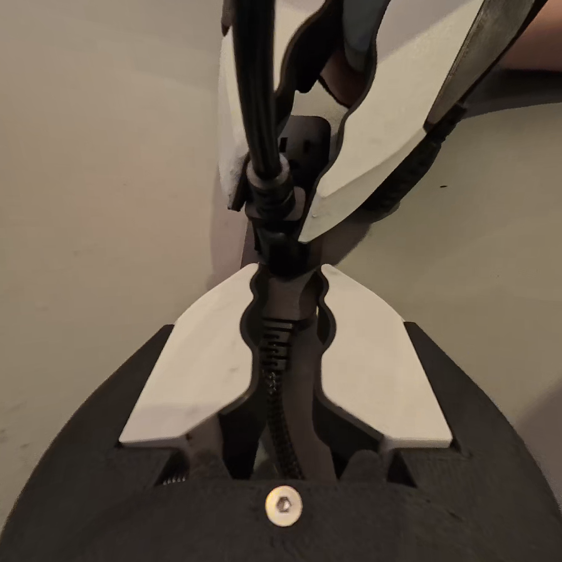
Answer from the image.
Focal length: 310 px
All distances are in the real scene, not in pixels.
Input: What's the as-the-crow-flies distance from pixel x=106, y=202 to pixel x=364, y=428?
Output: 184 millimeters
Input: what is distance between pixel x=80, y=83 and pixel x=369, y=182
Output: 209 millimeters
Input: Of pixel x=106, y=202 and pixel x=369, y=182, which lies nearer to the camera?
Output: pixel x=369, y=182
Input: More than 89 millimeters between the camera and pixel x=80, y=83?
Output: yes
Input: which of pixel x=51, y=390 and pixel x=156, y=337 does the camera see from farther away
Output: pixel x=51, y=390
